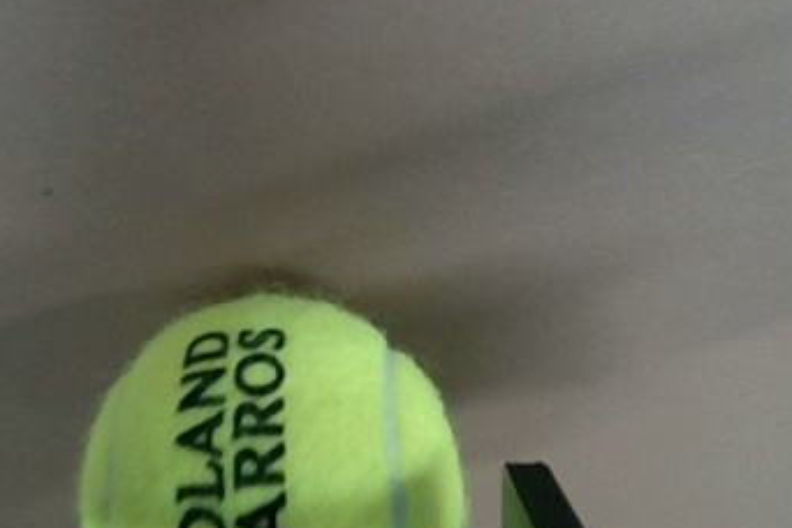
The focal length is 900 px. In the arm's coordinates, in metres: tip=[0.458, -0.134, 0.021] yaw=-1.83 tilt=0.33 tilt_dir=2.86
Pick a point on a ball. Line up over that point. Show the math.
Ball: at (272, 489)
Going straight down, the gripper lands at: (240, 485)
Gap right in the image ≈ 0.006 m
Gap up in the image ≈ 0.019 m
Image right, in the arm's axes = (cos(yaw), sin(yaw)) = (cos(-1.83), sin(-1.83)) = (-0.256, -0.967)
Image up, in the arm's axes = (-sin(yaw), cos(yaw)) = (0.967, -0.256)
Move = gap right * image right + gap up * image up = 0.006 * (-0.256, -0.967) + 0.019 * (0.967, -0.256) = (0.017, -0.011) m
Target = tip + move = (0.458, -0.134) + (0.017, -0.011) = (0.475, -0.145) m
Length of the move = sqrt(0.017^2 + (-0.011)^2) = 0.02025 m
Lined up to begin with (within 0.02 m)? 0.02025 >= 0.02, so no
